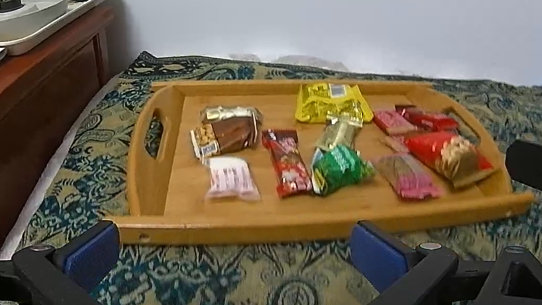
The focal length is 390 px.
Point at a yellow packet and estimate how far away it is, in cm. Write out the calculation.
Location: (327, 103)
Edge pixels: (296, 103), (367, 103)
Size in pixels = 367 − 296 = 71 px
Actual size ≈ 8.5 cm
Distance from the camera = focal length × actual size / size in pixels = 390 × 8.5 / 71 = 46.7 cm
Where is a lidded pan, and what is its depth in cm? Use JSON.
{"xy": [11, 14], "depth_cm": 41.2}
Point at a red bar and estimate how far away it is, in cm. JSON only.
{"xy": [288, 162], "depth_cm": 34.4}
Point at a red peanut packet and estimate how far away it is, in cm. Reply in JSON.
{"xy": [448, 154], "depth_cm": 32.2}
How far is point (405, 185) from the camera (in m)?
0.306
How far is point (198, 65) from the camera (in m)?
0.611
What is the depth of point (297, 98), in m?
0.482
